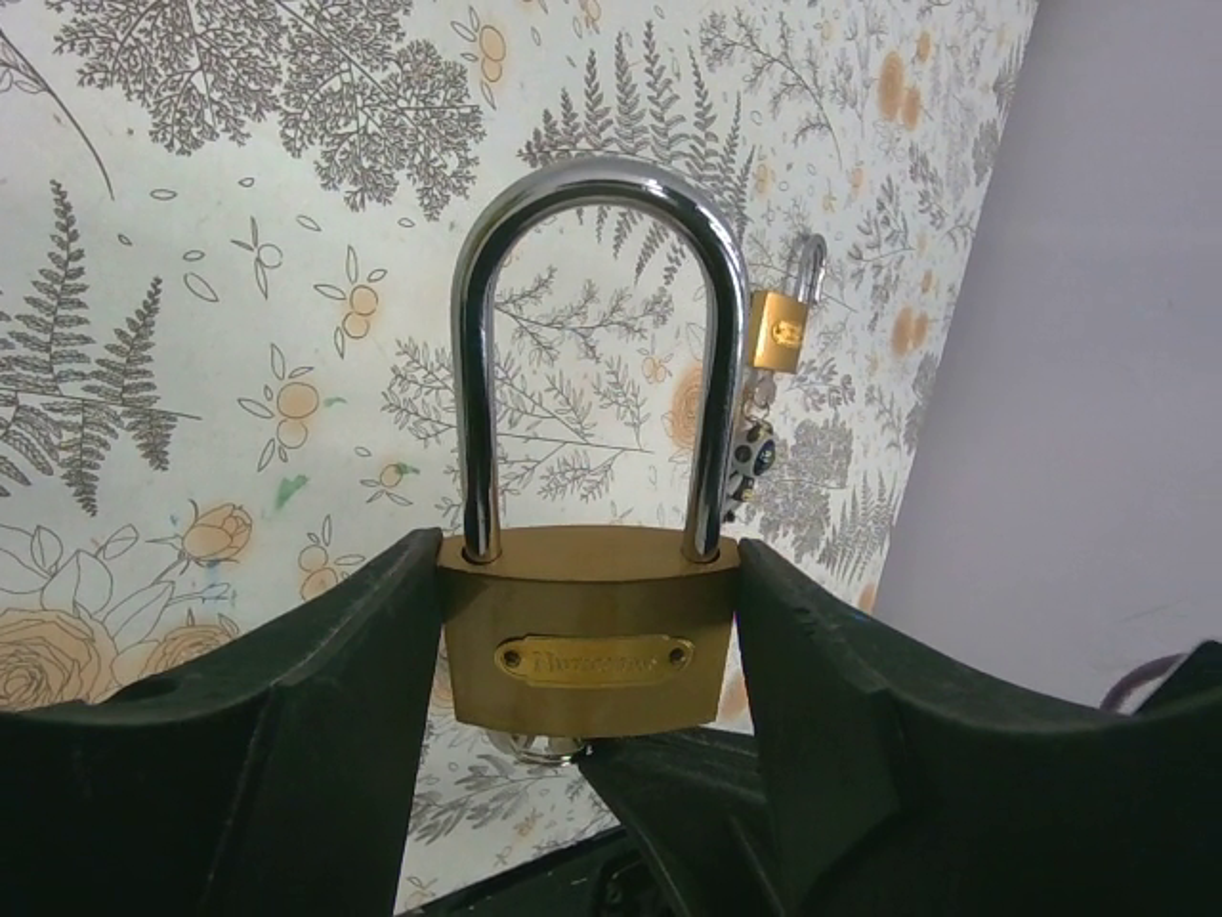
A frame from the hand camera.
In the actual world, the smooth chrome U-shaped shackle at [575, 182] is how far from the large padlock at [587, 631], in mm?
~75 mm

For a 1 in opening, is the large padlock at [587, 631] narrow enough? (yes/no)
no

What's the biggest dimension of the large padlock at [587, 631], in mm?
~101 mm

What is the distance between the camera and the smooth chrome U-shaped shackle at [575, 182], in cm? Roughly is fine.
~11 cm

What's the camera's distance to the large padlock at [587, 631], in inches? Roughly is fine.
~5 in

